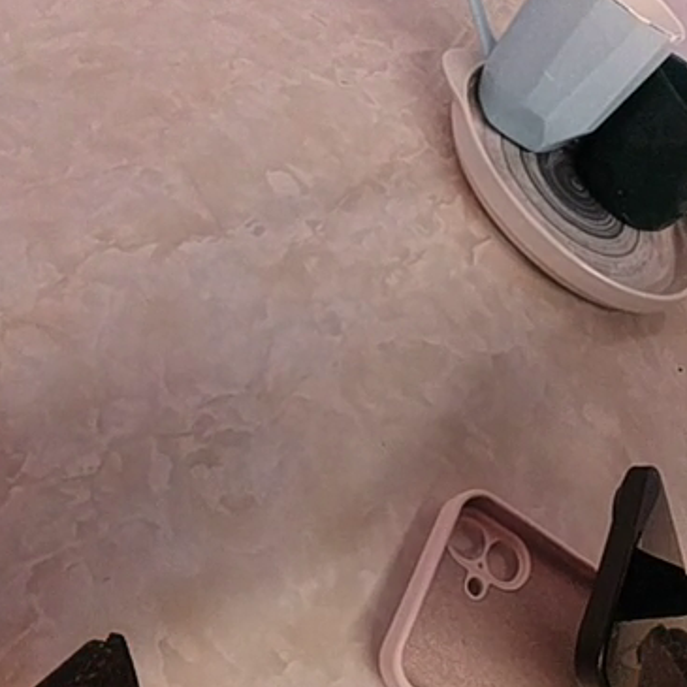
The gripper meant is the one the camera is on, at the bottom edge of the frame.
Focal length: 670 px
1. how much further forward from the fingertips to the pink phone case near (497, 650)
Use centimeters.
9.0 centimeters
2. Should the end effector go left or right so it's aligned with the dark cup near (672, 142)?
right
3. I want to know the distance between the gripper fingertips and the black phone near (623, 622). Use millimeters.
94 millimeters
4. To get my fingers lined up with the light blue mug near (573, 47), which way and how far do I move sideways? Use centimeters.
9.9 centimeters right
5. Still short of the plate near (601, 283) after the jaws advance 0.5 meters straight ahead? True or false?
false
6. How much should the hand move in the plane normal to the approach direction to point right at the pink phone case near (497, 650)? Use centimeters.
4.3 centimeters right; 10.9 centimeters down
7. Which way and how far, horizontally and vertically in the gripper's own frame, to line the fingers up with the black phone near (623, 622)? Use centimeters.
6.5 centimeters right; 4.8 centimeters down
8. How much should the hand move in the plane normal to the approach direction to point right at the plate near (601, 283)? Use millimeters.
112 millimeters right; 23 millimeters down
